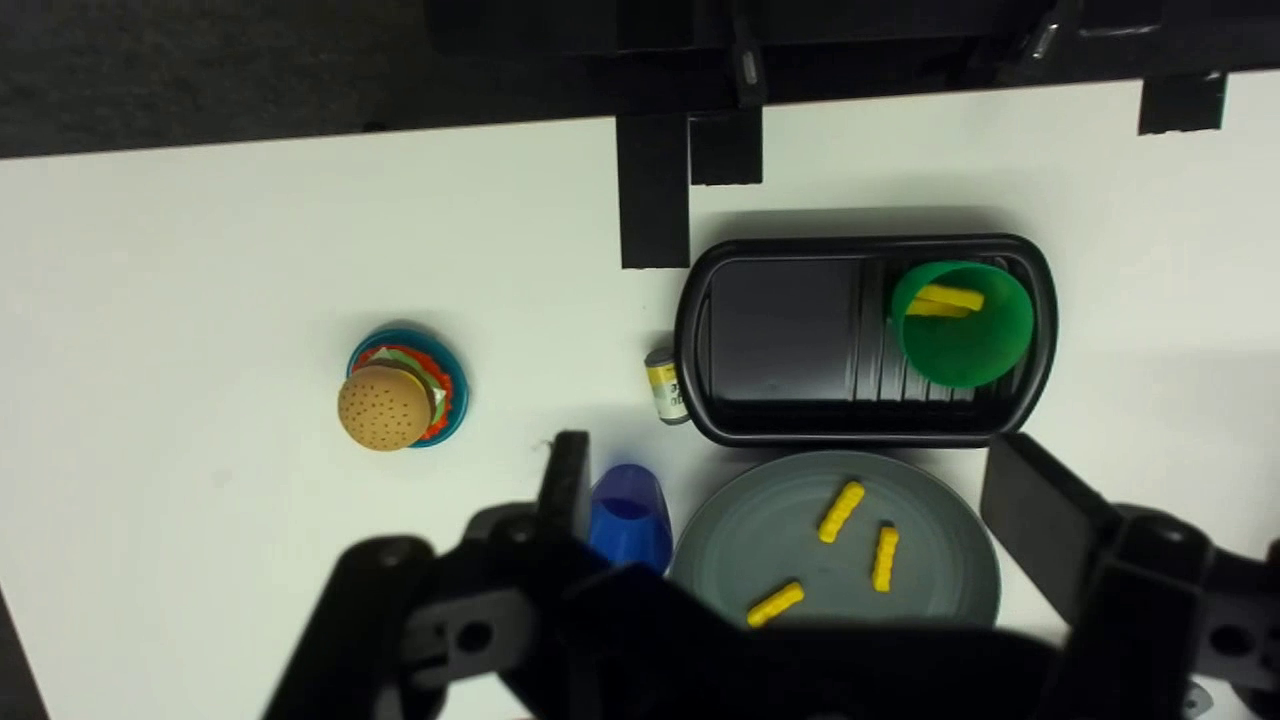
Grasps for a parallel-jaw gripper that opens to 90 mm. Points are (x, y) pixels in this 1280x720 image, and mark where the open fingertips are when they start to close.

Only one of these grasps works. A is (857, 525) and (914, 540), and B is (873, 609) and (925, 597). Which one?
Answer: A

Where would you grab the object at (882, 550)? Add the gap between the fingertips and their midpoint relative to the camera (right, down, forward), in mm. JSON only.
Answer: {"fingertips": [[858, 553], [905, 555]], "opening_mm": 37, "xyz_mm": [193, 156, 593]}

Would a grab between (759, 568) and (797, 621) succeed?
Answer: Yes

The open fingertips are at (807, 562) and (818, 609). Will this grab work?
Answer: No

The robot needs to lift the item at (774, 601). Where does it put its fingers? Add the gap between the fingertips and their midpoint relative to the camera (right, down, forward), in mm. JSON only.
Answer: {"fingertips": [[763, 580], [794, 610]], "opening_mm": 39, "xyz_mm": [114, 197, 615]}

